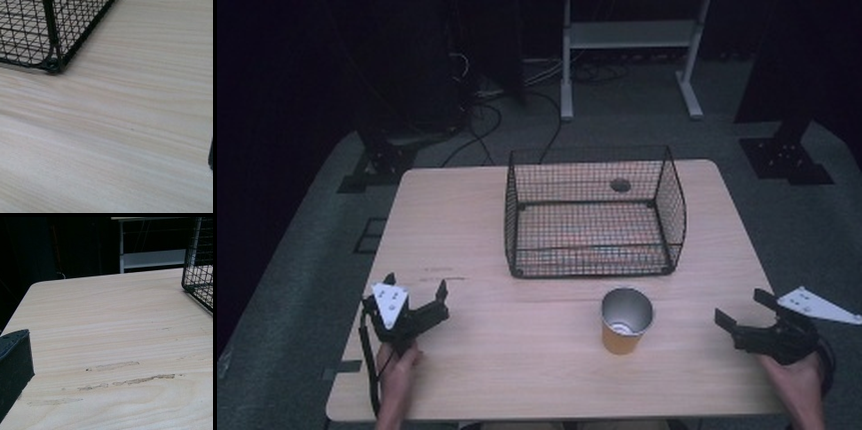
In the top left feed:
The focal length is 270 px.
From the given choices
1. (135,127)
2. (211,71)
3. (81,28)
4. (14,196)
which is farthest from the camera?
(81,28)

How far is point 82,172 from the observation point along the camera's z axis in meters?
0.170

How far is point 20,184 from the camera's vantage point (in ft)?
0.530

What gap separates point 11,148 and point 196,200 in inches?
4.61

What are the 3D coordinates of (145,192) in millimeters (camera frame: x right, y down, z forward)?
(21, 50, 164)

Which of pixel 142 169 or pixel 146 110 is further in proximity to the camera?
pixel 146 110

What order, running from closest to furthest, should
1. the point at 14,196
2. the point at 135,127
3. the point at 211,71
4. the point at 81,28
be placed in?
the point at 14,196 < the point at 135,127 < the point at 211,71 < the point at 81,28

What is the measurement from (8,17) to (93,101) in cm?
18.1

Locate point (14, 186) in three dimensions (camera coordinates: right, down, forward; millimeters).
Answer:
(-57, 50, 160)

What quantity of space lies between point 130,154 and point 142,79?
0.079 m

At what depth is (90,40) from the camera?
27.6cm

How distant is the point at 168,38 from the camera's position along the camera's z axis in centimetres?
28.0

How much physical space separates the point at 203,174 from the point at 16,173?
11.4 cm

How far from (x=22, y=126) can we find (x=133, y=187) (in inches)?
3.48

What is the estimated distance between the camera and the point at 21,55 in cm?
25.5

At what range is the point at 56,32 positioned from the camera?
20.0 cm

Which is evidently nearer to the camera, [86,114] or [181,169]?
[181,169]

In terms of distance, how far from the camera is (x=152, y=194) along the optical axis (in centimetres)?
16.4

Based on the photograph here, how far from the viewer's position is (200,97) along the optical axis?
0.222 m

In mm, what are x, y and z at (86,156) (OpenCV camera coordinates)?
(-14, 33, 179)

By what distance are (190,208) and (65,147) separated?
0.265ft

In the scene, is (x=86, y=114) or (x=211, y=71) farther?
(x=211, y=71)

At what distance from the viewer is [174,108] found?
212mm
